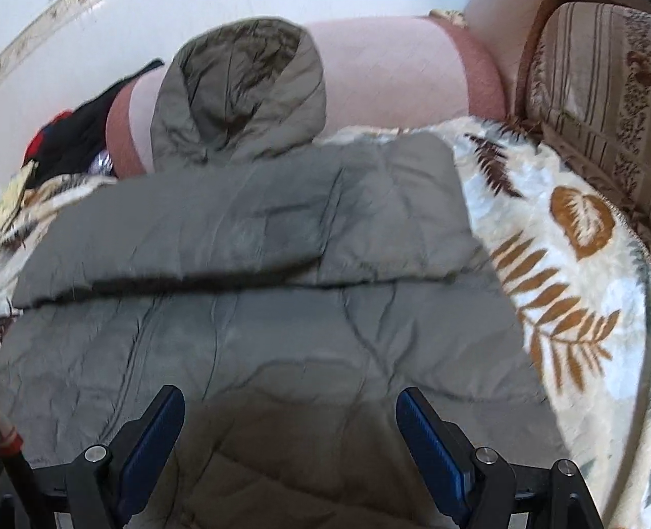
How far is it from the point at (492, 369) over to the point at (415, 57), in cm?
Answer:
The point at (492, 369) and the point at (415, 57) sit about 53.2 centimeters from each other.
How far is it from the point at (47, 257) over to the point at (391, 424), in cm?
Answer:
The point at (47, 257) and the point at (391, 424) sit about 35.8 centimeters from each other.
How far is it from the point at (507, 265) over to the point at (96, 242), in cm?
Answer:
The point at (507, 265) and the point at (96, 242) sit about 36.1 centimeters from each other.
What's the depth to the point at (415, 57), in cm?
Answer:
From the viewpoint of this photo, the point at (415, 57) is 45.6 centimeters away.
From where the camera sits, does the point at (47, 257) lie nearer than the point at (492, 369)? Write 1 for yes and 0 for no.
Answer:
0
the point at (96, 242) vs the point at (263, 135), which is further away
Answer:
Of the point at (96, 242) and the point at (263, 135), the camera is farther from the point at (263, 135).
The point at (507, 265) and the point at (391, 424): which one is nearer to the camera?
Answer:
Between the point at (507, 265) and the point at (391, 424), the one closer to the camera is the point at (391, 424).
